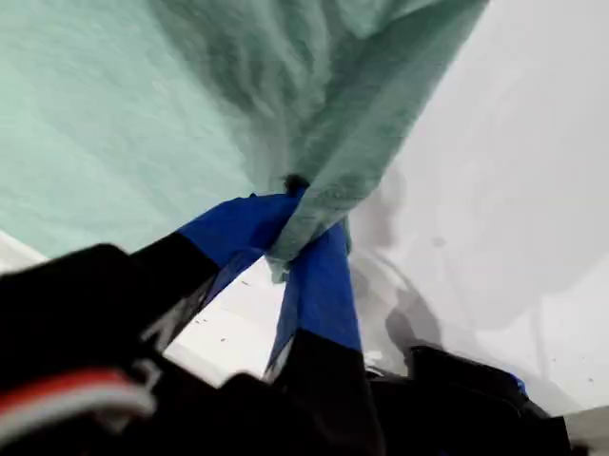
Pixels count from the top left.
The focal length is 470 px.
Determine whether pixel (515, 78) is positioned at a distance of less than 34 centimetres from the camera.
Yep
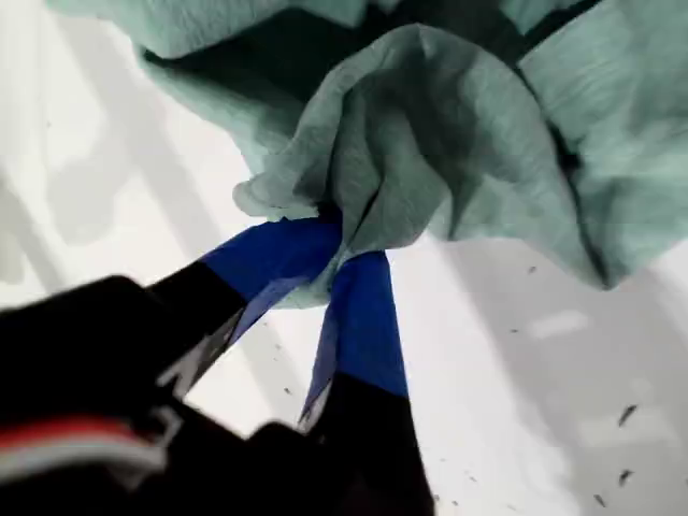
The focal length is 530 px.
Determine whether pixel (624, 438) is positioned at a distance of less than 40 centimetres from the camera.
Yep
